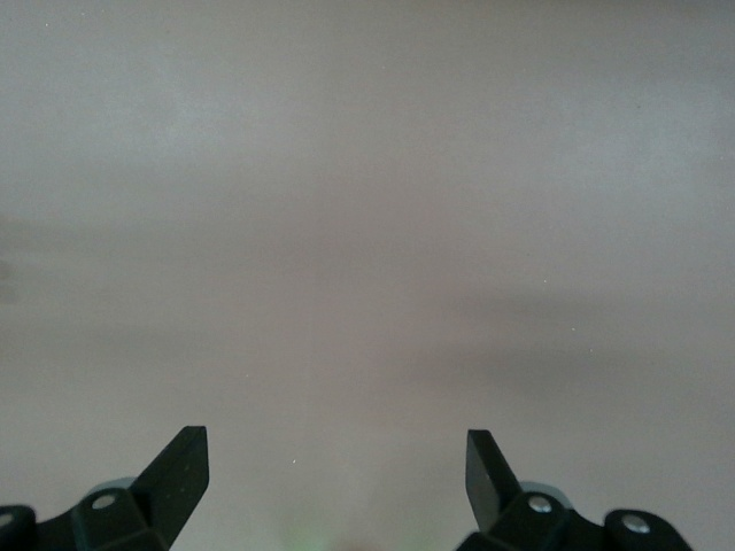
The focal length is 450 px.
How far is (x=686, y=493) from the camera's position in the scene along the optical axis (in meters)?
0.655

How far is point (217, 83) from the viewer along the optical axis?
0.526 metres

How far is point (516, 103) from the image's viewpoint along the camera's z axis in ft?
1.770

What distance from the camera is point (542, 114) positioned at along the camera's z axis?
54.2 centimetres

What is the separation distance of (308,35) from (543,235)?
380 mm

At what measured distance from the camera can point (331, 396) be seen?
0.612 meters

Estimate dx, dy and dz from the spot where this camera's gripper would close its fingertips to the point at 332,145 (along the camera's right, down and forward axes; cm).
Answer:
(-3.6, -22.1, 38.0)

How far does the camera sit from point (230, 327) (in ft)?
1.930

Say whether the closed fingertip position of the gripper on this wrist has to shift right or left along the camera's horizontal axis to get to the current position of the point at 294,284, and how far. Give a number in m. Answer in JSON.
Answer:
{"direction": "left", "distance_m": 0.088}

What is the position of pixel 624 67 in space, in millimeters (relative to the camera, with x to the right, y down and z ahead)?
(308, -255, 534)

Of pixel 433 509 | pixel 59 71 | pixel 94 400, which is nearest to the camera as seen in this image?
pixel 59 71

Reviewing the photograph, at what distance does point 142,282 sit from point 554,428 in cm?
59.7

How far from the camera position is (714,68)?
537 millimetres

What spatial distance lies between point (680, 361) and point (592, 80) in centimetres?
39.8

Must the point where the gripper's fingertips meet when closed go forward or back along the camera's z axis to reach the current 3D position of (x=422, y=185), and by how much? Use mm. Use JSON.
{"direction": "forward", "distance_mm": 393}

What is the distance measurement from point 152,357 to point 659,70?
742 mm

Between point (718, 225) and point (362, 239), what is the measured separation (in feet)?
1.527

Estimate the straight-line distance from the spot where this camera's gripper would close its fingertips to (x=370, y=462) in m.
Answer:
0.513

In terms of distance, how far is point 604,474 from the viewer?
0.645 meters

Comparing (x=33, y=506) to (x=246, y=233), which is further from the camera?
(x=33, y=506)

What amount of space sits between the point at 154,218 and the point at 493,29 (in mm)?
473

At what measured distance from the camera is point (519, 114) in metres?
0.542

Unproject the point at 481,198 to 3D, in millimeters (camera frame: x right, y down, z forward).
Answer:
(141, -100, 562)

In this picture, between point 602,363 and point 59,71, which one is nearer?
point 59,71

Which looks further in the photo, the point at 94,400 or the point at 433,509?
the point at 433,509

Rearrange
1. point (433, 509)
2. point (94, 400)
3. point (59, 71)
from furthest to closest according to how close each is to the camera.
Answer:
point (433, 509), point (94, 400), point (59, 71)

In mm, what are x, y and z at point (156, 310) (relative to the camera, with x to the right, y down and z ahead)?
(-281, 44, 582)
